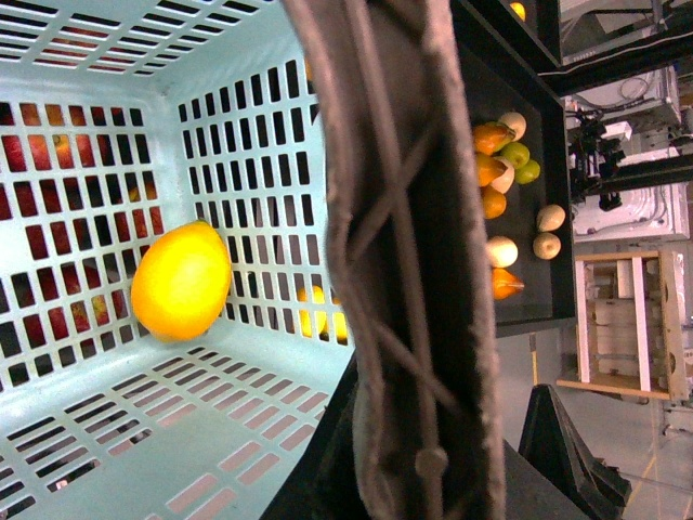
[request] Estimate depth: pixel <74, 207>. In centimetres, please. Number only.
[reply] 27.7
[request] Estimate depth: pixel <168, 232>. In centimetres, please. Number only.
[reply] 29.6
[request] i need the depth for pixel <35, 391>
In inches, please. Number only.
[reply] 10.4
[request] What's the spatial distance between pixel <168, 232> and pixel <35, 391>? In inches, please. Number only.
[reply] 5.0
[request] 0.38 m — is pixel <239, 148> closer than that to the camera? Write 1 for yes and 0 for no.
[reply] 1
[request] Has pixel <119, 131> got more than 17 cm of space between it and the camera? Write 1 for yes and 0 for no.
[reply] 1
